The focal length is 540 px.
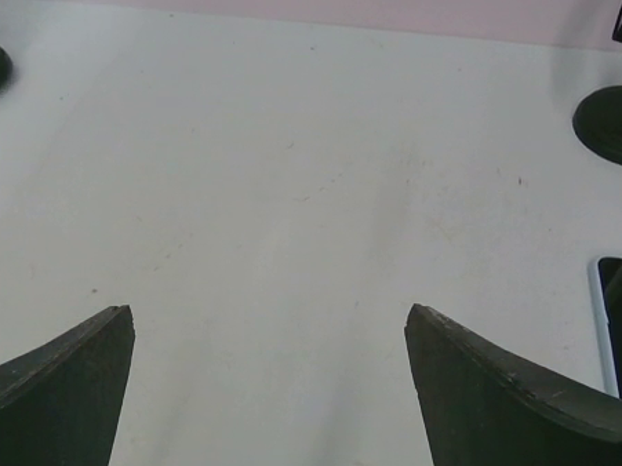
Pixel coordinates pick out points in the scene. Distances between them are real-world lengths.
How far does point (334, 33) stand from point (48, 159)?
382mm

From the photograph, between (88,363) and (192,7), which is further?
(192,7)

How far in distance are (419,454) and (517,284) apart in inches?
6.68

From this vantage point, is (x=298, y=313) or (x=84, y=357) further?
(x=298, y=313)

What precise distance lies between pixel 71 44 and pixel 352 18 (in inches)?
14.75

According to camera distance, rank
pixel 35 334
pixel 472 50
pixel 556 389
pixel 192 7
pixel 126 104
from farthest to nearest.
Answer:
1. pixel 192 7
2. pixel 472 50
3. pixel 126 104
4. pixel 35 334
5. pixel 556 389

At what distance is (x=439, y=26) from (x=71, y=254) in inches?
20.04

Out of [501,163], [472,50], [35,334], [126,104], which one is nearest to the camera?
[35,334]

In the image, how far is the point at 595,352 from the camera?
0.420 meters

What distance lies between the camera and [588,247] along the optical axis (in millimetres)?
482

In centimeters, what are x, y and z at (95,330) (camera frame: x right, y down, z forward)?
(-4.8, 2.2, 11.7)

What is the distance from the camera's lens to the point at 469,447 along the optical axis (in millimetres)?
103

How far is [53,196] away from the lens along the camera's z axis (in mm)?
535

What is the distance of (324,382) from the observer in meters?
0.408

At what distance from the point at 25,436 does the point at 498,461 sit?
0.078 meters

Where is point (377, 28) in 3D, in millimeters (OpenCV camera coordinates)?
(83, -261, 704)

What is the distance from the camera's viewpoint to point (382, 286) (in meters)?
0.461

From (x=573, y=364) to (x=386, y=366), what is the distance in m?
0.139

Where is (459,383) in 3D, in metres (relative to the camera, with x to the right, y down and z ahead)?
(0.030, 0.030, 0.108)

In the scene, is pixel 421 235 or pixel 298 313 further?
pixel 421 235

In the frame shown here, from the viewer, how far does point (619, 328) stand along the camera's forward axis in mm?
420

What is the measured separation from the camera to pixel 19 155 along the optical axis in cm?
57.6

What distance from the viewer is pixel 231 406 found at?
396mm
